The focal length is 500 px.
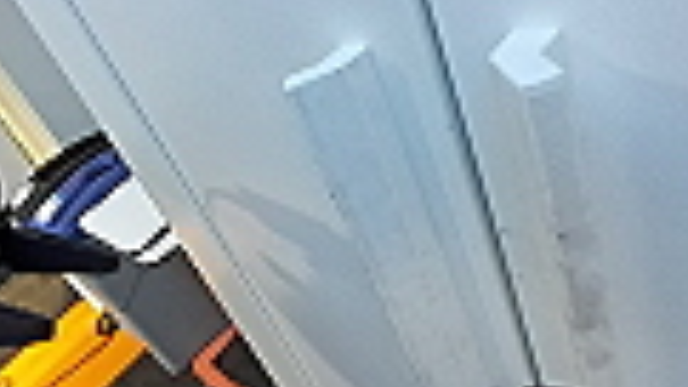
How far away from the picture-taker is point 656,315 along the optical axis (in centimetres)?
17.8

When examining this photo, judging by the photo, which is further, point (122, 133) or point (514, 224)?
point (122, 133)

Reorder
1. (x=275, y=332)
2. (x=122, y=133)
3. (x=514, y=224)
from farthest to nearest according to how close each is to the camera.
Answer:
1. (x=275, y=332)
2. (x=122, y=133)
3. (x=514, y=224)

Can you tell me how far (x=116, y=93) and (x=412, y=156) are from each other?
0.28 metres

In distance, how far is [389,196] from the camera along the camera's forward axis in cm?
20.2

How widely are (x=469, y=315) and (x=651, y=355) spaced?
0.07 meters

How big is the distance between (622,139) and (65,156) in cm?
171.6

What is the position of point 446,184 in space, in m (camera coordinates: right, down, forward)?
(0.039, -0.004, 0.199)

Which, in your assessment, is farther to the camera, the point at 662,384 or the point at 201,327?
the point at 201,327

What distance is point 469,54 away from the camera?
0.16m

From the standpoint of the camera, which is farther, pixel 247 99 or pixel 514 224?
pixel 247 99

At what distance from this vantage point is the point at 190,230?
1.537 feet

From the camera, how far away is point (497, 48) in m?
0.14

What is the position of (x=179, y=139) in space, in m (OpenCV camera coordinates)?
(-0.122, -0.040, 0.356)

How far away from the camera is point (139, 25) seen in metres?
0.28

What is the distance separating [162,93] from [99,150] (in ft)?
4.22

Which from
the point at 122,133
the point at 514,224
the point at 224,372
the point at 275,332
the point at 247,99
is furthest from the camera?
the point at 224,372

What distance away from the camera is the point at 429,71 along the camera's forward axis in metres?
0.17

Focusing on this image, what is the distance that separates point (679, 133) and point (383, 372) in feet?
0.92

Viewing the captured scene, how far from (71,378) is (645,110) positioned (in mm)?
1923

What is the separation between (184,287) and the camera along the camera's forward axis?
56.57 inches

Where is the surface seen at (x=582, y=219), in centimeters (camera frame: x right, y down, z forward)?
(6.4, 0.7, 14.2)

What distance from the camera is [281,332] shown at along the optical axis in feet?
1.63
